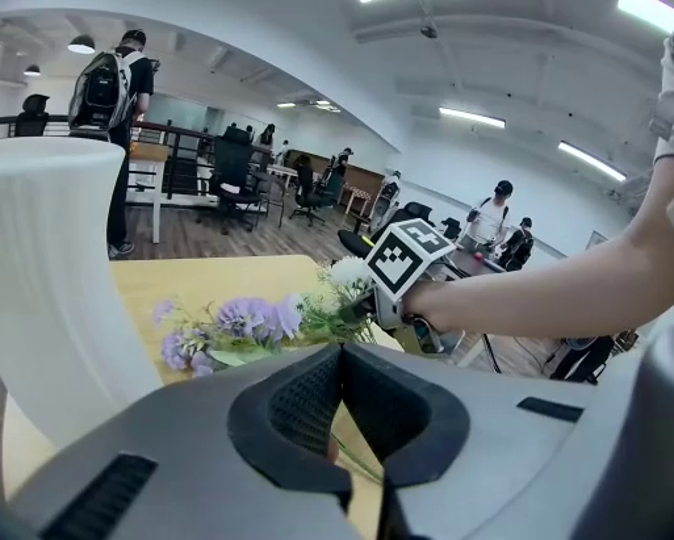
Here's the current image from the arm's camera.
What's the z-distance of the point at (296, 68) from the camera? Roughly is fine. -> about 211 cm
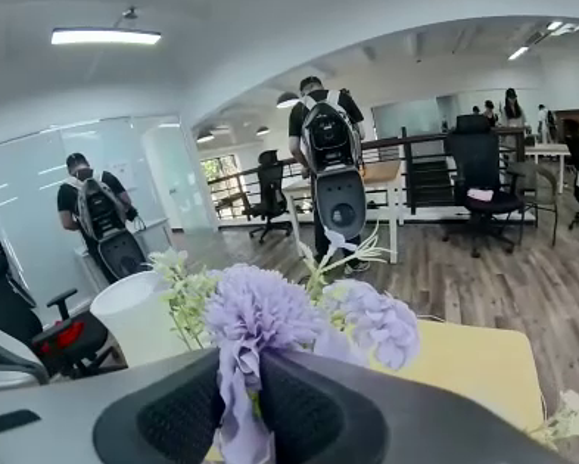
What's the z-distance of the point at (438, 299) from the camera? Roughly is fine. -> about 143 cm
